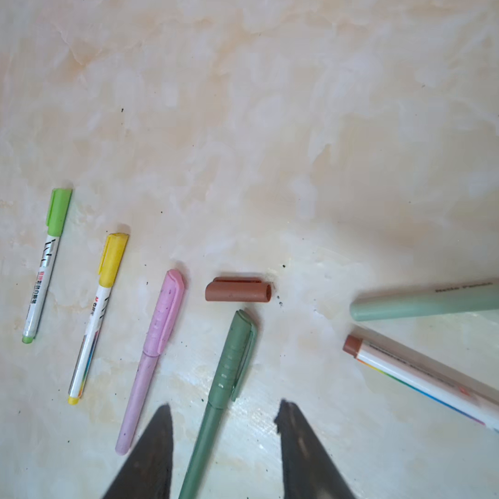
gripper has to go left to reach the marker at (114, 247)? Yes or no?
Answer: yes
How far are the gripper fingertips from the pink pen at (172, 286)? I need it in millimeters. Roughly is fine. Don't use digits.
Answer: one hundred twenty-five millimetres
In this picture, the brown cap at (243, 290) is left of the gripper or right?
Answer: right
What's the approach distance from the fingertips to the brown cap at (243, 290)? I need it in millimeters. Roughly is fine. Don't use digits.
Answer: ninety-six millimetres
